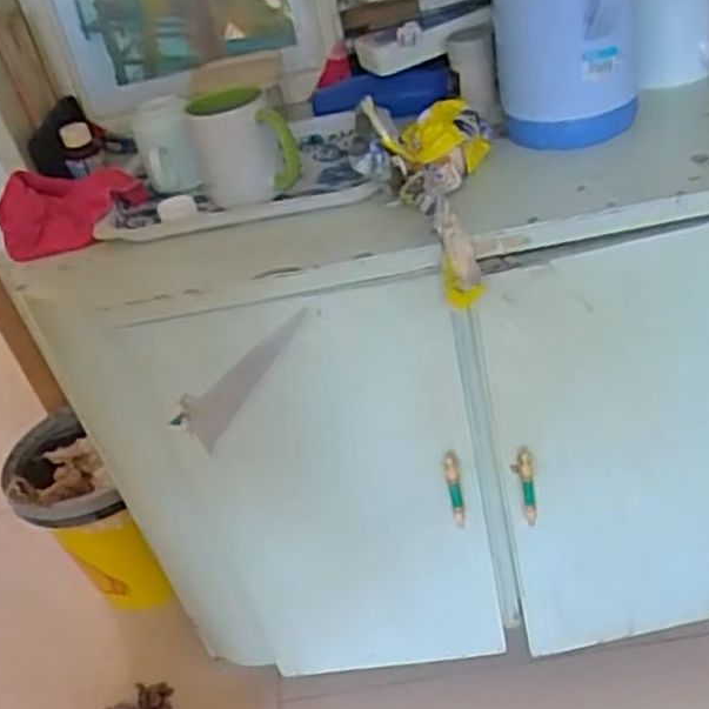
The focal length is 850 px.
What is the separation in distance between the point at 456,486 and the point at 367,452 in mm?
100

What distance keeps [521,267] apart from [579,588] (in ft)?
1.356

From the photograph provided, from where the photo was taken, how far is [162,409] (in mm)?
831

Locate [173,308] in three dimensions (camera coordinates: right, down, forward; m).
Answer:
(-0.161, -0.040, 0.762)

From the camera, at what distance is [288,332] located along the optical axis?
77.8cm

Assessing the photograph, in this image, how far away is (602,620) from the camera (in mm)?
987

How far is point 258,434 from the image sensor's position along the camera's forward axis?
84.4cm

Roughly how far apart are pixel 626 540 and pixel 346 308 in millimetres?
419

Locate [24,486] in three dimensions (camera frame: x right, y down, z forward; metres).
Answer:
(-0.479, 0.193, 1.227)

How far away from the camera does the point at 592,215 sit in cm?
72.7

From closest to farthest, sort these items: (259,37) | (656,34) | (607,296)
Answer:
(607,296), (656,34), (259,37)

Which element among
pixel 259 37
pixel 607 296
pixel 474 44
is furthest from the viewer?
pixel 259 37

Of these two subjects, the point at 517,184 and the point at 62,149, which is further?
the point at 62,149

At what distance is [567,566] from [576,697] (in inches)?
10.50

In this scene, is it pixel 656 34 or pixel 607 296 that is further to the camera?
pixel 656 34

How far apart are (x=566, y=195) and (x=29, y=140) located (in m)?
0.571

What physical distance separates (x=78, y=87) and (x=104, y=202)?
0.800ft

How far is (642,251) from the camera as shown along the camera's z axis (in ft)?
2.410

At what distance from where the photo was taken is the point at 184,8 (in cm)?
101.5

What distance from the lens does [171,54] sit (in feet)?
3.509

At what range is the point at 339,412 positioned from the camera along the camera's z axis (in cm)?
82.3

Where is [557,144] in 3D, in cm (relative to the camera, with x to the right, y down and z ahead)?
(19.6, -20.2, 82.9)

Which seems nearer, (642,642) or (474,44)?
(474,44)
